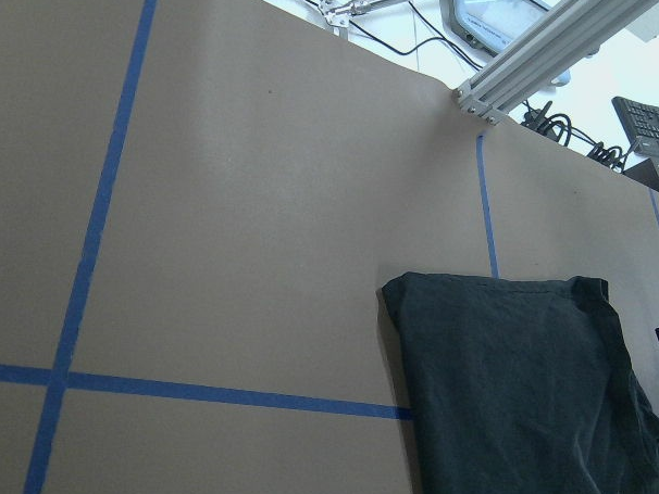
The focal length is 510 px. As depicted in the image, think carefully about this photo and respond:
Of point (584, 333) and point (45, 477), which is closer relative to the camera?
point (45, 477)

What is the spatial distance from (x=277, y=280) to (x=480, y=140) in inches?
14.07

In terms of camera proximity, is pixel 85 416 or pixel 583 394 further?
pixel 583 394

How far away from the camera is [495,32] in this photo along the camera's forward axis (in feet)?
3.047

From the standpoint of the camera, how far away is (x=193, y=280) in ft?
1.230

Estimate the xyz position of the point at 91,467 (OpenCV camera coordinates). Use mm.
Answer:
(-141, 132, 300)

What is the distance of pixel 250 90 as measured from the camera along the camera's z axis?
472mm

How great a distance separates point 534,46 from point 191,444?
51.3 cm

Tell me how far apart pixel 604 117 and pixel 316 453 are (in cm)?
104.4

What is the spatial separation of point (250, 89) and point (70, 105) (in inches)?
6.26

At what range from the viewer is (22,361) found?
0.302m

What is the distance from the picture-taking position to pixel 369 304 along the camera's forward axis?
1.475ft

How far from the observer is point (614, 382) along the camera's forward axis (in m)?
0.573

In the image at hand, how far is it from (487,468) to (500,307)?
0.511 feet

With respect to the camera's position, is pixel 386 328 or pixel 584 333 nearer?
pixel 386 328

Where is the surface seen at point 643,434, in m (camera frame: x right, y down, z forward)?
(0.348, 0.209, 0.556)

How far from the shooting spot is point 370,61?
579 millimetres

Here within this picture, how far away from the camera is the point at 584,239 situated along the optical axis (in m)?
0.673

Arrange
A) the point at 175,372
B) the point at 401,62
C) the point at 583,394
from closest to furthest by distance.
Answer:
the point at 175,372
the point at 583,394
the point at 401,62

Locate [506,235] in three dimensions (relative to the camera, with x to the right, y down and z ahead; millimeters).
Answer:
(206, -14, 589)

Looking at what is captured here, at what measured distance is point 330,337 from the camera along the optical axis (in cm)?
41.6

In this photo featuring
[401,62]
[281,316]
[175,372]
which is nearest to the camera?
[175,372]

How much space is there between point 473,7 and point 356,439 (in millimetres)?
843
